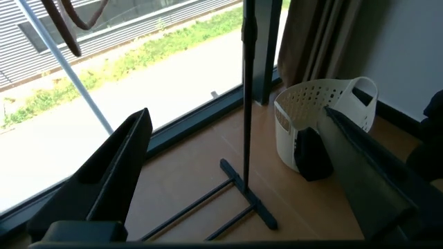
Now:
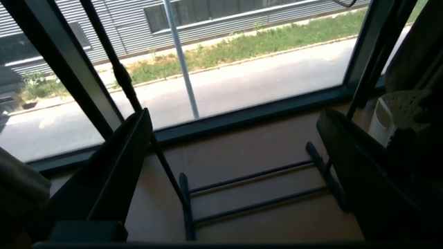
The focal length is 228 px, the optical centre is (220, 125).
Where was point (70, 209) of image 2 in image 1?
on the gripper
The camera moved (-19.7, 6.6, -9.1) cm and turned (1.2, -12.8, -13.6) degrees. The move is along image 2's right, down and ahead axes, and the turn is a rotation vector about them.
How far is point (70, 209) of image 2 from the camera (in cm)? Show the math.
Same point in image 1: it moves with the camera, so can't triangulate
Estimated depth ≈ 12.7 cm
